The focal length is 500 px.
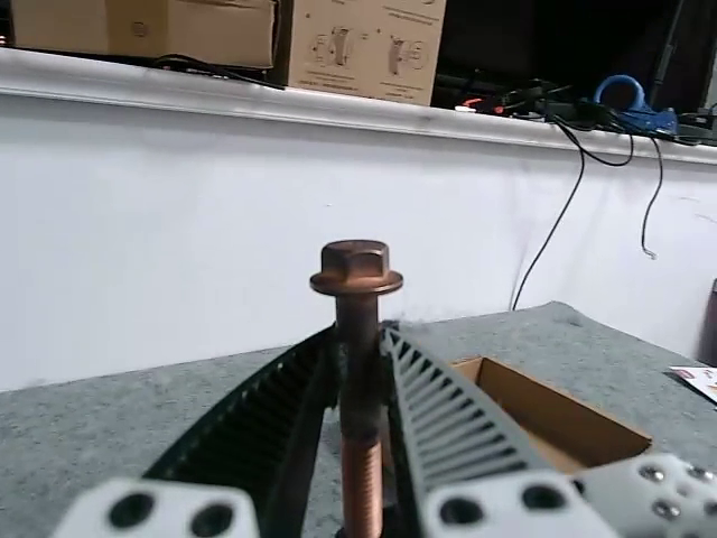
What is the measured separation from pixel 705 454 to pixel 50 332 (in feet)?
1.83

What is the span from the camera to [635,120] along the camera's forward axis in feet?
2.60

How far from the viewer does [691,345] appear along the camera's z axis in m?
1.11

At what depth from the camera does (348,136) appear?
0.55m

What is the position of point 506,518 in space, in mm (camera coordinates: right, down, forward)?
(21, 35, 71)

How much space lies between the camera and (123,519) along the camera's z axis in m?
0.07

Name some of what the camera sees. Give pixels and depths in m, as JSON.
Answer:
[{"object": "wall", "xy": [169, 224], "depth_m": 0.460}, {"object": "cardboard box", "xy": [549, 416], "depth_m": 0.418}]

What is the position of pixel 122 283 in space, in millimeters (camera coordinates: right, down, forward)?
(-209, 11, 449)

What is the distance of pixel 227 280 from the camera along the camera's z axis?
0.51 meters

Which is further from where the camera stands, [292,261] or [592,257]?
[592,257]

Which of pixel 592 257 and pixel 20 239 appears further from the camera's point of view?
pixel 592 257

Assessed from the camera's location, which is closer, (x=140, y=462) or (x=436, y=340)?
(x=140, y=462)

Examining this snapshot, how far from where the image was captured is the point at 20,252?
0.40 metres

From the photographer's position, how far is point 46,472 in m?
0.33

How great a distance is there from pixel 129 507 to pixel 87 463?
31.9 centimetres

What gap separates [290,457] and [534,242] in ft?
2.40

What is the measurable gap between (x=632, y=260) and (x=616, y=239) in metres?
0.08

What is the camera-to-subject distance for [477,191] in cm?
67.4
